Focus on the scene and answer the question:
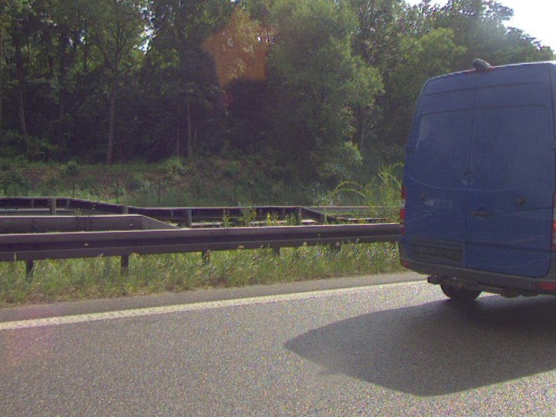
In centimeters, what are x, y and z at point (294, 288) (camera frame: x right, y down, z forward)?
(20, 110, 952)

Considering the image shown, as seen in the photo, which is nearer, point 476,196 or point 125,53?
point 476,196

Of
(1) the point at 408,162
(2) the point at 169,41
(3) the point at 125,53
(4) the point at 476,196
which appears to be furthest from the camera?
(2) the point at 169,41

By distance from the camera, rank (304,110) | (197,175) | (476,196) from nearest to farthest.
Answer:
1. (476,196)
2. (197,175)
3. (304,110)

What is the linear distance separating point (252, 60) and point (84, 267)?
4702cm

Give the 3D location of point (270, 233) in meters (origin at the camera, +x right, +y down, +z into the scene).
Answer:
(-0.14, 0.36, 9.79)

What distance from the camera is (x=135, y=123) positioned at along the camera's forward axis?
50259 mm

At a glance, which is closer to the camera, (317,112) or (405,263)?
(405,263)

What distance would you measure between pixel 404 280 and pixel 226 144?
4327 centimetres

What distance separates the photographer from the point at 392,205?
694 centimetres

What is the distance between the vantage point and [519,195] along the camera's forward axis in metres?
6.10

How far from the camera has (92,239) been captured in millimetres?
7918

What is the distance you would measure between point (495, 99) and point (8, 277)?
5508mm

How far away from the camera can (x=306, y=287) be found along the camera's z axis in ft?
28.5

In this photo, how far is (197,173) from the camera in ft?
139

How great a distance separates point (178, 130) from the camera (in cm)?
5027

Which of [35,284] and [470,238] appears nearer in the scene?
[470,238]

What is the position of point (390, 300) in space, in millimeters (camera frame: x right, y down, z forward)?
(1141, 920, 7090)

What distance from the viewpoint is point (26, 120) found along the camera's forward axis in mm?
51924

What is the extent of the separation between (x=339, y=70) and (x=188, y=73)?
11.1 meters

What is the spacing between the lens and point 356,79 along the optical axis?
142ft

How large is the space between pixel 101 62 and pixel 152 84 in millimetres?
7688

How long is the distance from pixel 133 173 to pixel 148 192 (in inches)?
66.7
